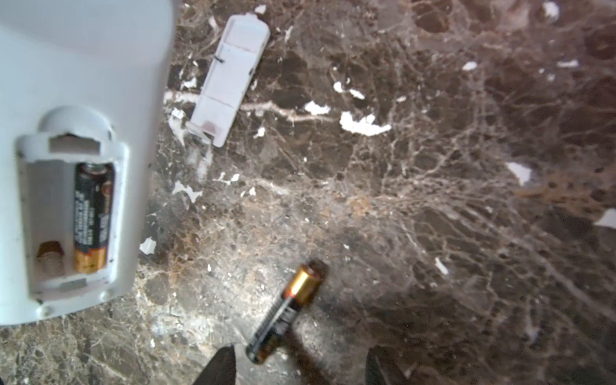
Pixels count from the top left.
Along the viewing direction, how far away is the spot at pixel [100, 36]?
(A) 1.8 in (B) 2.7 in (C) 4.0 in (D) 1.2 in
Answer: B
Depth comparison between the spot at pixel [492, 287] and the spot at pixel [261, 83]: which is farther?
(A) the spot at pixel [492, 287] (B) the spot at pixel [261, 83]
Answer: B
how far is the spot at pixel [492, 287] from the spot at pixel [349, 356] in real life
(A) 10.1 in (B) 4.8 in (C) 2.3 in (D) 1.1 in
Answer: C
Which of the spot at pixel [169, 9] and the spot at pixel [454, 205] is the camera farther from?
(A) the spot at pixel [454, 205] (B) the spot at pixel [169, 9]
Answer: A
